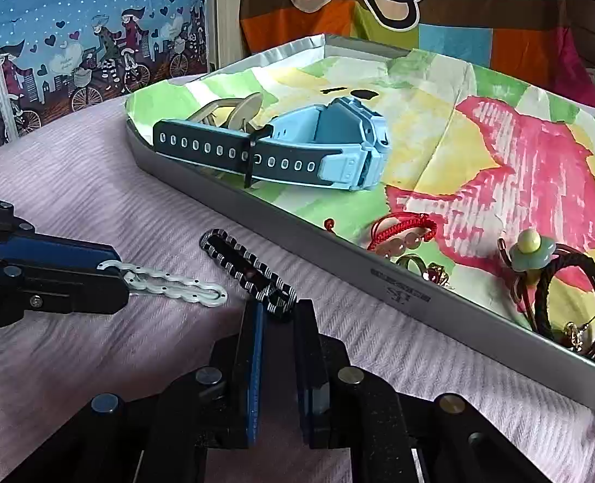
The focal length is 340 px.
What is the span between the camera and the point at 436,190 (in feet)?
0.591

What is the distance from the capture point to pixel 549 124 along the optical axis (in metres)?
0.214

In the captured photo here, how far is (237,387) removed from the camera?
2.88 inches

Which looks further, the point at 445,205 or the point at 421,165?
the point at 421,165

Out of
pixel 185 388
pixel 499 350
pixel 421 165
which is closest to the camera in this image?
pixel 185 388

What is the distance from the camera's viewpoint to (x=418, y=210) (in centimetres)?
16.8

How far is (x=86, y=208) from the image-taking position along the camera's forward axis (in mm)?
158

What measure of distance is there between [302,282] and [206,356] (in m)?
0.048

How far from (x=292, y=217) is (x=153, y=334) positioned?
70 millimetres

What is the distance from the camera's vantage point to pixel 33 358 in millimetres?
102

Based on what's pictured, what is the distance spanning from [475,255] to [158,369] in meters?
0.148

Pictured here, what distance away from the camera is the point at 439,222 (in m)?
0.162

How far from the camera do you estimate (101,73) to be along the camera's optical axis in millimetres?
691

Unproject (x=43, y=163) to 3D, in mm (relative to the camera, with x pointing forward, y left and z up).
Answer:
(173, 169, 51)

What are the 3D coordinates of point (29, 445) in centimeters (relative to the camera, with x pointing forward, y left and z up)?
(7.7, 9.7, -7.9)

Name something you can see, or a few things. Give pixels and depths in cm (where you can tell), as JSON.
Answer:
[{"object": "box", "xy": [325, 255], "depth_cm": 12.8}, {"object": "black striped hair clip", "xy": [249, 269], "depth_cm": 13.5}, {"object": "white clip", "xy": [178, 285], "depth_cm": 13.1}, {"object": "black braided bracelet", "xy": [571, 299]}, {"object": "green bead ring", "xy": [530, 250]}]

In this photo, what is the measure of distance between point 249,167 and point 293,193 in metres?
0.044

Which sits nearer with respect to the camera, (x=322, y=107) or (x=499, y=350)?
(x=499, y=350)
